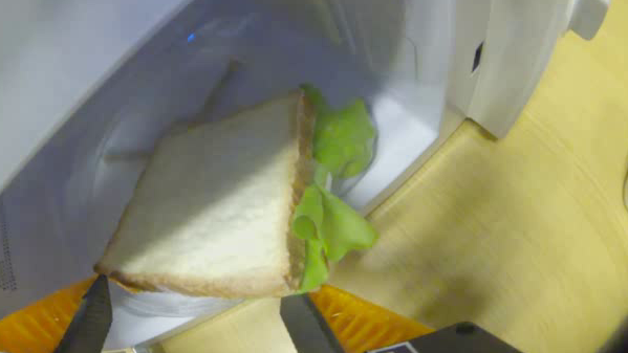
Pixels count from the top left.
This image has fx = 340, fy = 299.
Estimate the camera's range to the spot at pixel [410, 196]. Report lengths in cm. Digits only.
24.6
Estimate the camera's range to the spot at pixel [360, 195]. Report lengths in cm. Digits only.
20.7
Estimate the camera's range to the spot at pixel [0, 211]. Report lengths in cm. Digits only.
17.0
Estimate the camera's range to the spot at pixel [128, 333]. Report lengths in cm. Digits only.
19.4
